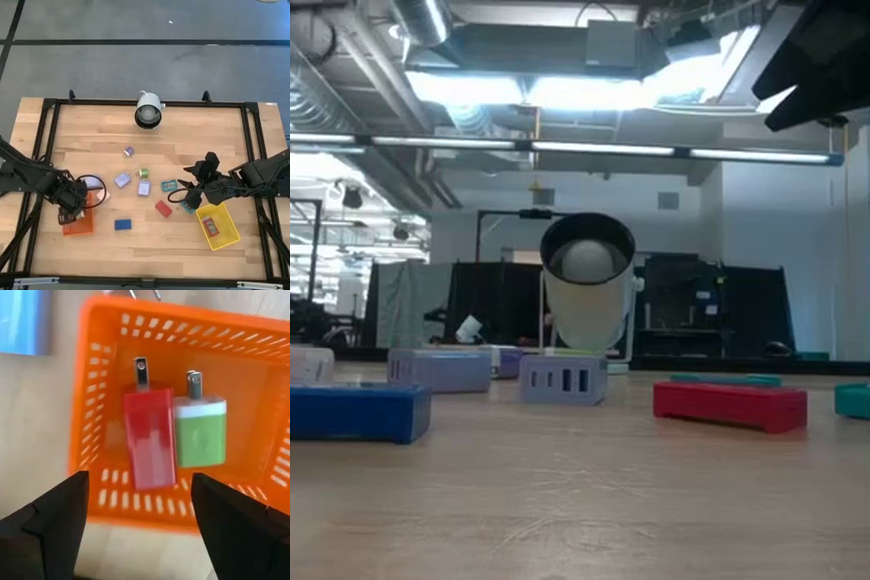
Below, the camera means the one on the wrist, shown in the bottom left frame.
Quick check: fingertips to the red charger near (148, 437), along the approach axis, how far? -> 3.6cm
Could you work out how far sideways the hand has to go to line up with the red charger near (148, 437)? -> 0.8cm to the right
